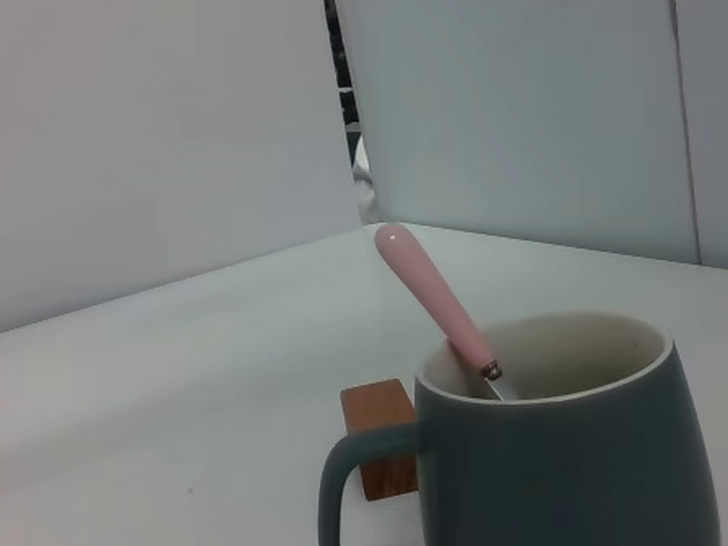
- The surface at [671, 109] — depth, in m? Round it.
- 0.67 m.
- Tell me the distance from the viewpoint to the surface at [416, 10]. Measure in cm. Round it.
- 88 cm.
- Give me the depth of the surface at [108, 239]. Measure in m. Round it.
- 0.89 m.
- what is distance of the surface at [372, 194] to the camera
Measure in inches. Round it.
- 41 in.
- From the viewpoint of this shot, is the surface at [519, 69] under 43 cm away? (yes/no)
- No.
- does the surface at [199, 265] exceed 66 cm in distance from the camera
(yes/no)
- Yes.
